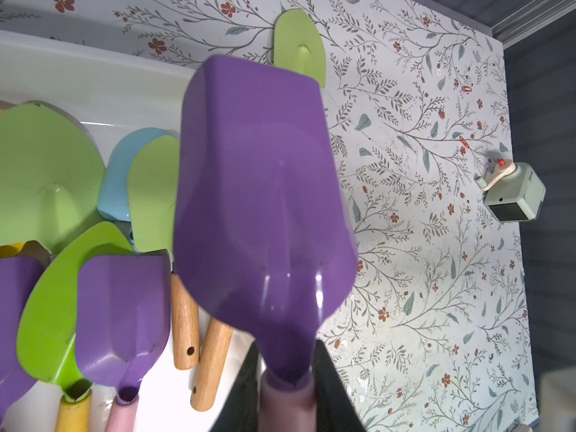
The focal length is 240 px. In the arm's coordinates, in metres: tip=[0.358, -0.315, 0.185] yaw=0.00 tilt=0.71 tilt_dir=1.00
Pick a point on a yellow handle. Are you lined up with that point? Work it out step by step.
Yellow handle: pixel (73, 413)
Spot straight below the gripper: (216, 287)
Offset right in the picture ≈ -0.097 m
Offset up in the picture ≈ -0.063 m
Picture right, in the arm's axes = (cos(yaw), sin(yaw)) = (cos(0.00), sin(0.00)) = (1.000, 0.000)
Picture up, in the arm's axes = (-sin(yaw), cos(yaw)) = (0.000, 1.000)
Move = offset right · picture right + offset up · picture up = -0.097 · (1.000, 0.000) + (-0.063) · (0.000, 1.000) = (-0.097, -0.063) m
Goal = tip + move = (0.358, -0.315) + (-0.097, -0.063) = (0.261, -0.378) m
Length of the move = √((-0.097)² + (-0.063)²) = 0.116 m
Lined up (within 0.02 m)? 0.116 ≥ 0.02, so no
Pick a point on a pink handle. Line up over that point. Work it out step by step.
Pink handle: pixel (287, 408)
Spot straight below the gripper: (216, 287)
Offset right in the picture ≈ -0.011 m, ignoring height (the point only appears right of the landing spot because of the viewpoint)
Offset up in the picture ≈ -0.004 m
Picture right, in the arm's axes = (cos(yaw), sin(yaw)) = (cos(0.00), sin(0.00)) = (1.000, 0.000)
Picture up, in the arm's axes = (-sin(yaw), cos(yaw)) = (0.000, 1.000)
Move = offset right · picture right + offset up · picture up = -0.011 · (1.000, 0.000) + (-0.004) · (0.000, 1.000) = (-0.011, -0.004) m
Goal = tip + move = (0.358, -0.315) + (-0.011, -0.004) = (0.347, -0.319) m
Length of the move = √((-0.011)² + (-0.004)²) = 0.012 m
Lined up before the move (within 0.02 m)? 0.012 < 0.02, so yes
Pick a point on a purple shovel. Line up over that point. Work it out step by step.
Purple shovel: pixel (124, 284)
Spot straight below the gripper: (216, 287)
Offset right in the picture ≈ -0.073 m
Offset up in the picture ≈ 0.013 m
Picture right, in the arm's axes = (cos(yaw), sin(yaw)) = (cos(0.00), sin(0.00)) = (1.000, 0.000)
Picture up, in the arm's axes = (-sin(yaw), cos(yaw)) = (0.000, 1.000)
Move = offset right · picture right + offset up · picture up = -0.073 · (1.000, 0.000) + 0.013 · (0.000, 1.000) = (-0.073, 0.013) m
Goal = tip + move = (0.358, -0.315) + (-0.073, 0.013) = (0.285, -0.302) m
Length of the move = √((-0.073)² + 0.013²) = 0.074 m
Lined up before the move (within 0.02 m)? 0.074 ≥ 0.02, so no
